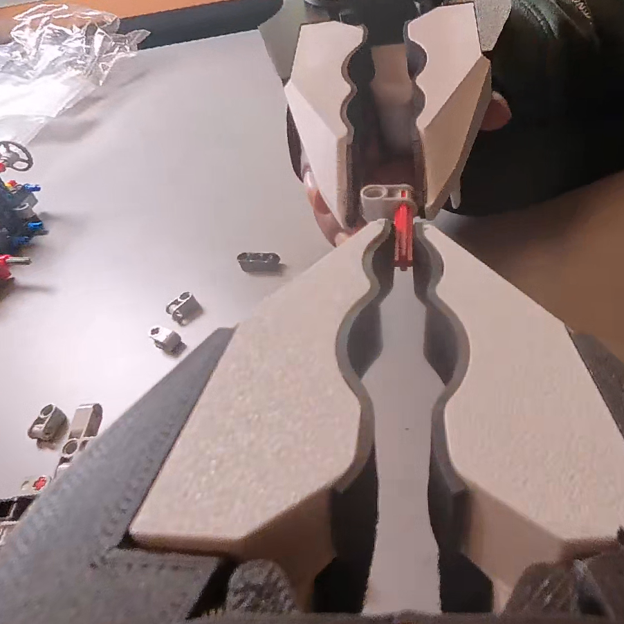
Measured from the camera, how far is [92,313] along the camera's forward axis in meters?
0.336

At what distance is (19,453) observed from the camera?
27.7 cm

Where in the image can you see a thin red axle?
(402, 233)

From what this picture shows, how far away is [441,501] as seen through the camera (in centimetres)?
7.5

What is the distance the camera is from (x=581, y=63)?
11.35 inches

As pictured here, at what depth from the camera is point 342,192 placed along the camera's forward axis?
0.156 meters

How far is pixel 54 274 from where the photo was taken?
374 mm

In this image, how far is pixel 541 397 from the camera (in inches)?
3.11

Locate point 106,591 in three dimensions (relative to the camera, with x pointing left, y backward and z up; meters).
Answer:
(0.020, -0.066, -0.029)

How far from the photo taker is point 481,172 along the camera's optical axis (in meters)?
0.300

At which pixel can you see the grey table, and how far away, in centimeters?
[188,163], 43.8 centimeters
